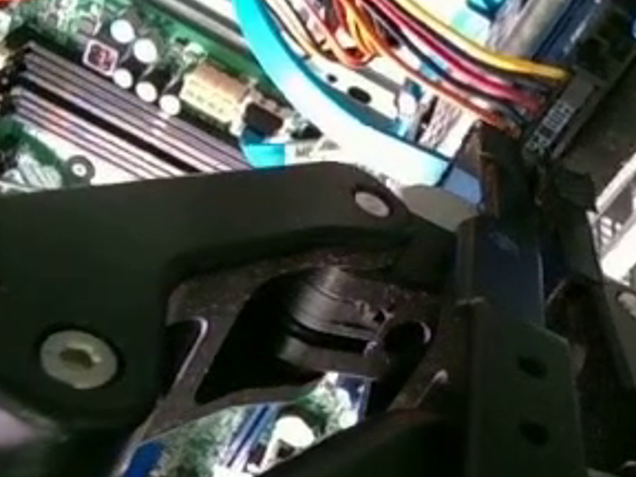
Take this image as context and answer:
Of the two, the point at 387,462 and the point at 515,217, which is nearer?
the point at 387,462

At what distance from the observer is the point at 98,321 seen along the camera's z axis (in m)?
0.080

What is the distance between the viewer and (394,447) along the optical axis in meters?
0.083

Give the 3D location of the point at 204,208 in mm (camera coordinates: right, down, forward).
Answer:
(-12, -3, 99)

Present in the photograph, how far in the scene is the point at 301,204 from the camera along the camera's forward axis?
4.20 inches

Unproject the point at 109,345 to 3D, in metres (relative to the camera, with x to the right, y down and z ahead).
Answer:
(-0.017, 0.009, 0.078)

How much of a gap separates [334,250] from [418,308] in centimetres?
1.6

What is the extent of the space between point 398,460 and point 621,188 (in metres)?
0.097

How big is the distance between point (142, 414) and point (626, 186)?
0.114 metres

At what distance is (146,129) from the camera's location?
1.119ft

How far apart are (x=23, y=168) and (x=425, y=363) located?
1.018 feet

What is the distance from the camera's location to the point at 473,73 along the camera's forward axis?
6.03 inches

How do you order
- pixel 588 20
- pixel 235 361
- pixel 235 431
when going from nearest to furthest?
pixel 235 361 < pixel 588 20 < pixel 235 431

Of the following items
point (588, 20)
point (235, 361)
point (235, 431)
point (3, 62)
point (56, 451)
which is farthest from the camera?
point (235, 431)

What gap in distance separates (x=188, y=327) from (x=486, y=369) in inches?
1.28

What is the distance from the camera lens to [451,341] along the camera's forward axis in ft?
0.314

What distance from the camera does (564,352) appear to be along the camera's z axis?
0.310 ft

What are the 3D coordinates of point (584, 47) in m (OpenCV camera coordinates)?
(0.046, -0.033, 0.146)

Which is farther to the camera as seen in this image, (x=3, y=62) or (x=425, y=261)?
(x=3, y=62)

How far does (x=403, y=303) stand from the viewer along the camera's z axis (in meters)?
0.113

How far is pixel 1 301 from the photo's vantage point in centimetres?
7.8

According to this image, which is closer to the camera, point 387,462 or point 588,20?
point 387,462

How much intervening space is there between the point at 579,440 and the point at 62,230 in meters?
0.053
